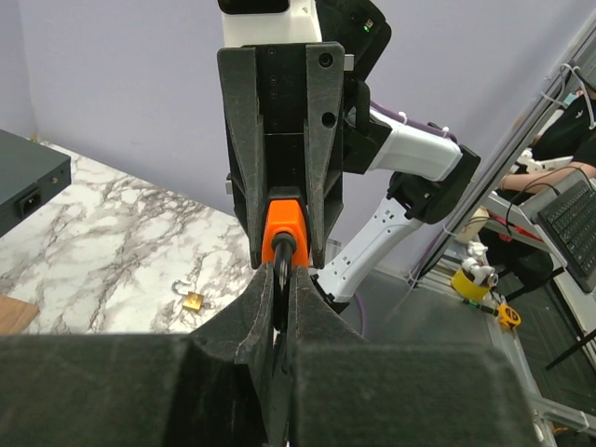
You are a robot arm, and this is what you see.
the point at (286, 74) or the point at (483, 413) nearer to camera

the point at (483, 413)

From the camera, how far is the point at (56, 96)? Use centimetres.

approximately 86.1 cm

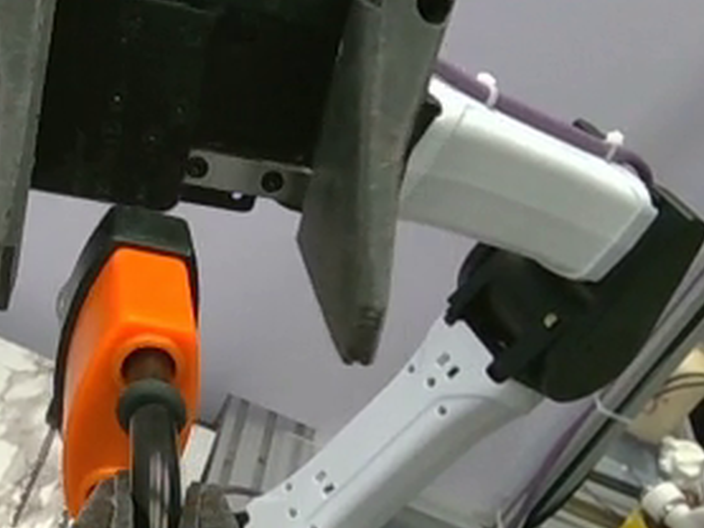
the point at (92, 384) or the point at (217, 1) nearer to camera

the point at (92, 384)

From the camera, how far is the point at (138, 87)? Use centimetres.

approximately 23.9 cm

